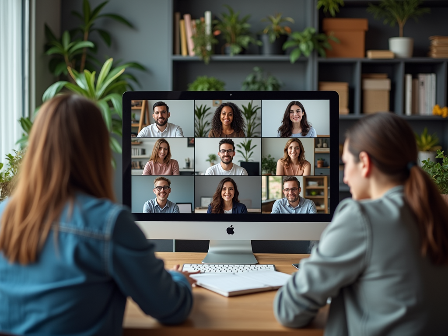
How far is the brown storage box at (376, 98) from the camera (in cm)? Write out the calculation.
Opposite edges: (376, 78), (376, 112)
Physical size ≈ 26.8 cm
Size in pixels = 112 − 78 = 34 px
Focal length ≈ 430 px
Distance = focal length × physical size ÷ size in pixels = 430 × 26.8 ÷ 34 = 338.9 cm
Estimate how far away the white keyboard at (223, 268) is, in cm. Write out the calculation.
Opposite edges: (183, 268), (275, 268)
Physical size ≈ 28.9 cm
Size in pixels = 275 − 183 = 92 px
Distance = focal length × physical size ÷ size in pixels = 430 × 28.9 ÷ 92 = 135.1 cm
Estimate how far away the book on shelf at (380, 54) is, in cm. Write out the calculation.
Opposite edges: (366, 54), (394, 54)
Physical size ≈ 21.2 cm
Size in pixels = 394 − 366 = 28 px
Distance = focal length × physical size ÷ size in pixels = 430 × 21.2 ÷ 28 = 325.6 cm
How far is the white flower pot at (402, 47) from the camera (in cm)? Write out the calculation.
Opposite edges: (389, 47), (413, 47)
Physical size ≈ 18.8 cm
Size in pixels = 413 − 389 = 24 px
Distance = focal length × physical size ÷ size in pixels = 430 × 18.8 ÷ 24 = 336.8 cm
